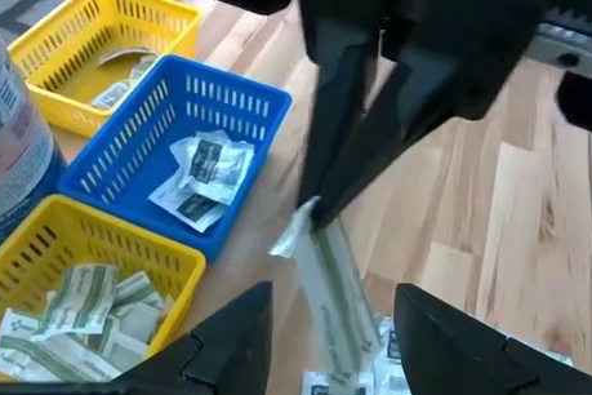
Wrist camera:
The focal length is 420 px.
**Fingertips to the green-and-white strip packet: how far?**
approximately 22 mm

